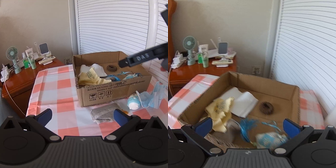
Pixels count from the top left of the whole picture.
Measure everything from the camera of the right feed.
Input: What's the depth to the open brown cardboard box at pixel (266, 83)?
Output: Looks like 36.8 cm.
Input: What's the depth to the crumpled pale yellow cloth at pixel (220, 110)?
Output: Looks like 28.0 cm.
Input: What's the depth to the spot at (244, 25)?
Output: Looks like 81.4 cm.
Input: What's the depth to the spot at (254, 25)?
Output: Looks like 82.7 cm.
